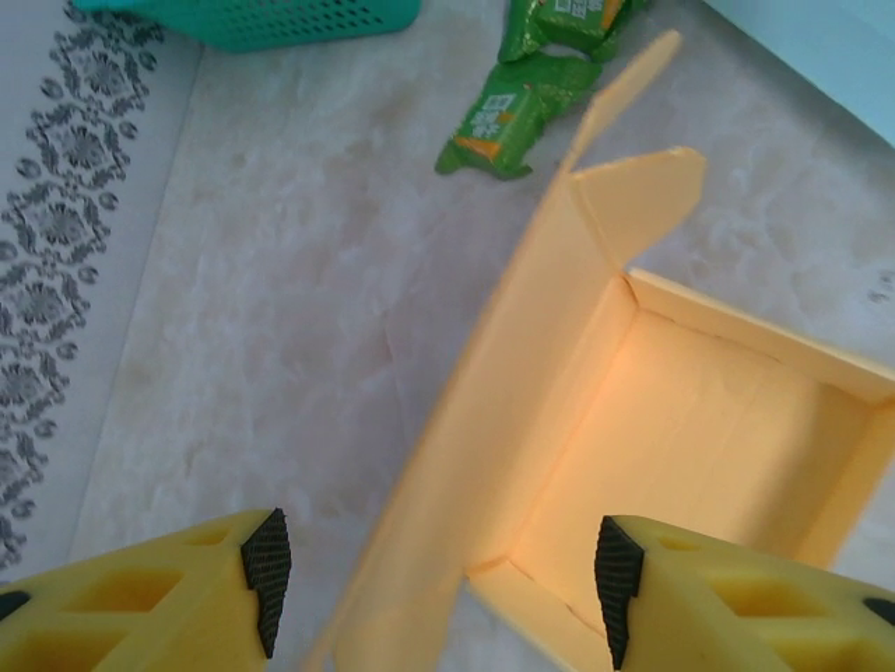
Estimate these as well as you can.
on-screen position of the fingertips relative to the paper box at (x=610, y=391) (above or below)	Below.
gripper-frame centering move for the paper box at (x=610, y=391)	Right: 0.080 meters and down: 0.064 meters.
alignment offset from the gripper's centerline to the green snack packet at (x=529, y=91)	Right: 0.046 meters and up: 0.063 meters.
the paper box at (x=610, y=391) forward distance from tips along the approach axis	0.155 meters.
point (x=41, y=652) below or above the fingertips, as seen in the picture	Below.
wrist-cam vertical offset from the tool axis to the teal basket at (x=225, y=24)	Up: 0.104 meters.
